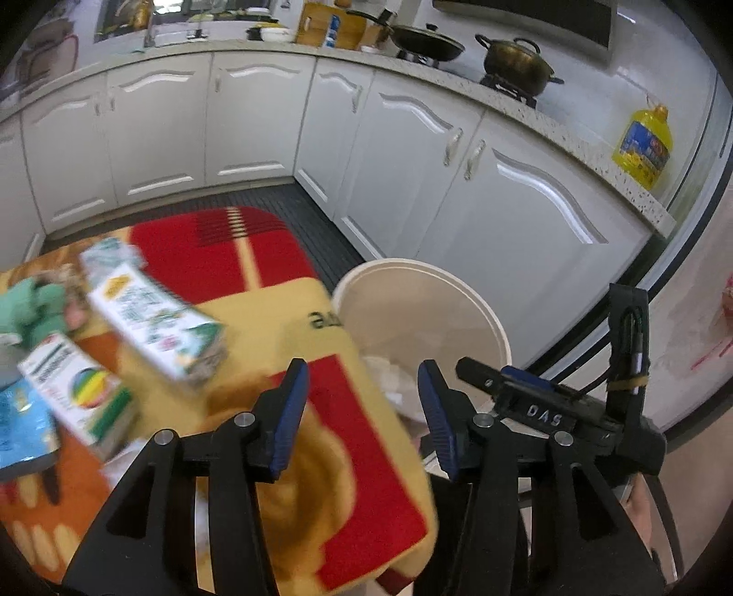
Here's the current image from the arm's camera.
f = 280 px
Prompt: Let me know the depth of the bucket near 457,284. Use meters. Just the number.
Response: 0.446

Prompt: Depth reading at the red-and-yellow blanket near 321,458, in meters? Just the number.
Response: 0.162

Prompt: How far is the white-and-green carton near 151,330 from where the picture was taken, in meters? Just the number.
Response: 0.145

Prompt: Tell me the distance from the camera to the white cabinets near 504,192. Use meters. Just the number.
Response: 0.534

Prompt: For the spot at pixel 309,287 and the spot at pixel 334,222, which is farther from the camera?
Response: spot at pixel 334,222

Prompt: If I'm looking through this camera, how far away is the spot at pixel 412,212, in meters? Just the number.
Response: 0.784

